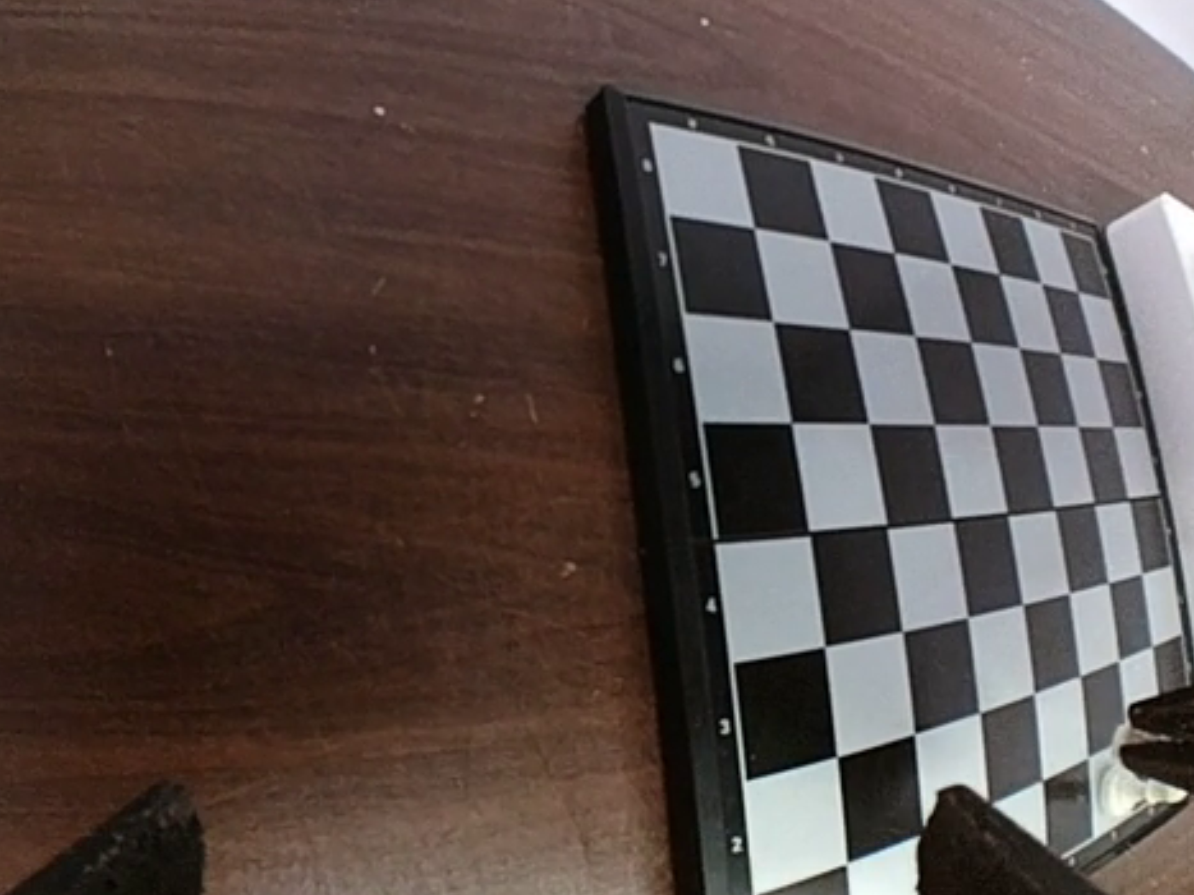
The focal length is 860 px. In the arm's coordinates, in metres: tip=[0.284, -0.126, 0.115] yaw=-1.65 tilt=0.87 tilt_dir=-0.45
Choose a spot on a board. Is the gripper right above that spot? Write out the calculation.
Board: pixel (903, 510)
Where the gripper would land: (383, 781)
Gap right in the picture ≈ 0.154 m
Gap up in the picture ≈ 0.075 m
Picture right, in the arm's axes = (cos(yaw), sin(yaw)) = (cos(-1.65), sin(-1.65)) = (-0.079, -0.997)
Picture up, in the arm's axes = (-sin(yaw), cos(yaw)) = (0.997, -0.079)
Move = gap right × picture right + gap up × picture up = 0.154 × (-0.079, -0.997) + 0.075 × (0.997, -0.079) = (0.063, -0.159) m
Target = tip + move = (0.284, -0.126) + (0.063, -0.159) = (0.347, -0.285) m
Distance to move = √(0.063² + (-0.159)²) = 0.171 m
Lined up (within 0.02 m)? 0.171 ≥ 0.02, so no
